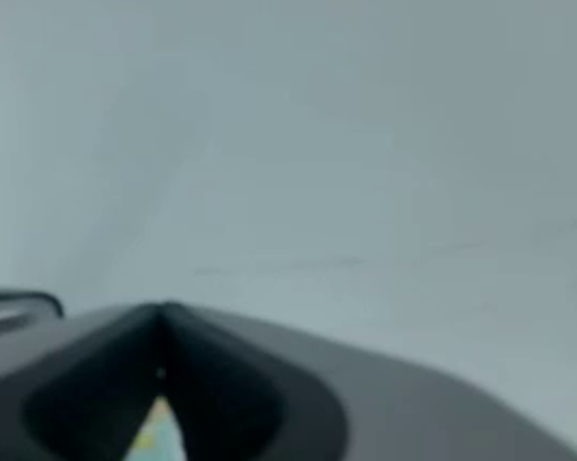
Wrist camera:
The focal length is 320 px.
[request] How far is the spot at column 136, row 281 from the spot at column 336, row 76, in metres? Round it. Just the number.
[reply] 0.58
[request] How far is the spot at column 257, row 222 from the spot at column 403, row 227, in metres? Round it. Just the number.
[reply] 0.25
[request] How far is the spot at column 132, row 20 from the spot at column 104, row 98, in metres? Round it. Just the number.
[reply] 0.21
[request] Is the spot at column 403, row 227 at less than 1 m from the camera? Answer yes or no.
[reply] yes
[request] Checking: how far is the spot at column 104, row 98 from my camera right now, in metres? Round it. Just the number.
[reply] 0.63
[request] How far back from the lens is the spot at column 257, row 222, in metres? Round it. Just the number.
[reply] 0.61
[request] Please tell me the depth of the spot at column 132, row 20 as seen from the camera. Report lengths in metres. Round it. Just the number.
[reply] 0.59
